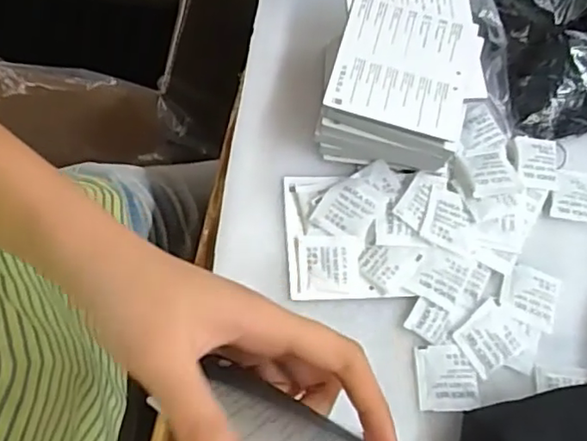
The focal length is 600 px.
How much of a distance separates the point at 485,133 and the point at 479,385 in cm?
18.7

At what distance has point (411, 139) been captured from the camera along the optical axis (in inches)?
16.01

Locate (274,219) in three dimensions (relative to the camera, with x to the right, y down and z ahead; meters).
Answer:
(-0.014, -0.001, 0.429)

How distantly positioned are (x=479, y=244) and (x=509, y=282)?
3.3cm

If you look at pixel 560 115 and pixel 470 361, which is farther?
pixel 560 115

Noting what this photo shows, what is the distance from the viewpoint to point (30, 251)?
25.2cm

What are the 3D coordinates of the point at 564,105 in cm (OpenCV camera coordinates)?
(20.2, -8.6, 46.1)

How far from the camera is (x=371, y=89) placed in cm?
41.3

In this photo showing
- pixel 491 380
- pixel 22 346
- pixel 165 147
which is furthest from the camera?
pixel 165 147

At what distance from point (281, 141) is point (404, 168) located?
0.307 ft

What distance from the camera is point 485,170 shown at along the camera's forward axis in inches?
17.53

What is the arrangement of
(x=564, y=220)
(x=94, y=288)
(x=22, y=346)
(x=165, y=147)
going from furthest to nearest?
(x=165, y=147)
(x=564, y=220)
(x=22, y=346)
(x=94, y=288)

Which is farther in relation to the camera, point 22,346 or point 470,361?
point 470,361

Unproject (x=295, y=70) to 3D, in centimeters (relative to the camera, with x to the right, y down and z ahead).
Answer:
(0.1, -11.7, 46.7)

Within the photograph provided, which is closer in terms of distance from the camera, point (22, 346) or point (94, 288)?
point (94, 288)

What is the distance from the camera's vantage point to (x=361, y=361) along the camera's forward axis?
0.809 ft

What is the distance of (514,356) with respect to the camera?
1.347ft

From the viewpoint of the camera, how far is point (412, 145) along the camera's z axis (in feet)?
1.345

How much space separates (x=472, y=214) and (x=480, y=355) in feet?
0.318

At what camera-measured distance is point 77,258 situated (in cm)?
23.4

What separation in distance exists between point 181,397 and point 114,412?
0.216 m

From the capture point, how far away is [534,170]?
45.4cm

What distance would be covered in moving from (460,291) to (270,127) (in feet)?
0.594
